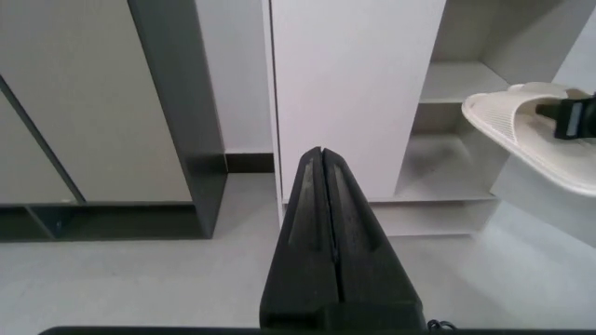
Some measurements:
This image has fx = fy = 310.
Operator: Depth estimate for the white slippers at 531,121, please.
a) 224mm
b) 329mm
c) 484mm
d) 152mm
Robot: b)
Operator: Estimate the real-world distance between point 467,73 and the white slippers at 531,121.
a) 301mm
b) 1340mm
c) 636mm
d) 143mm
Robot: a)
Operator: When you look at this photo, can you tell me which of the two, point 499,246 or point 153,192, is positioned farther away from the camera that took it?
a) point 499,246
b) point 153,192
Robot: a)
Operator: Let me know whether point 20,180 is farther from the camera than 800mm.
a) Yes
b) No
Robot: b)
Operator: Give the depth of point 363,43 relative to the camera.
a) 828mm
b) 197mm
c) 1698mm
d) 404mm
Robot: d)
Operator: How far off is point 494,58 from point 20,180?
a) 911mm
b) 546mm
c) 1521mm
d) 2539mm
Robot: a)
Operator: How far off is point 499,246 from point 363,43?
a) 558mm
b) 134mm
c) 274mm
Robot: a)
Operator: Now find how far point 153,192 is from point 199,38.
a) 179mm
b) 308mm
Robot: b)
